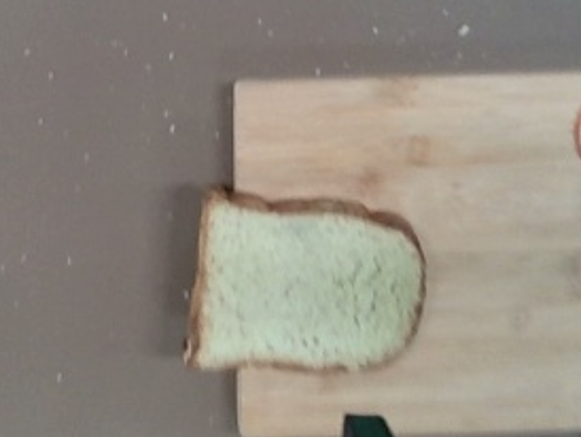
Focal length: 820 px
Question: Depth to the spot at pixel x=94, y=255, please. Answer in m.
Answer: Measured from the camera, the spot at pixel x=94, y=255 is 0.522 m away.

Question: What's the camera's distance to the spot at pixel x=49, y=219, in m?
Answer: The spot at pixel x=49, y=219 is at a depth of 0.510 m.

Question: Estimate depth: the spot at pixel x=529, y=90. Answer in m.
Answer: From where the picture was taken, the spot at pixel x=529, y=90 is about 0.510 m away.

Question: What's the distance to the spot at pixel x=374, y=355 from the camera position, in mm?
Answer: The spot at pixel x=374, y=355 lies at roughly 533 mm from the camera.

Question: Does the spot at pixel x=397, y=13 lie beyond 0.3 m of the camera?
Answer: yes

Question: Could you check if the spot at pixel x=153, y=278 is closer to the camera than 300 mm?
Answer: no

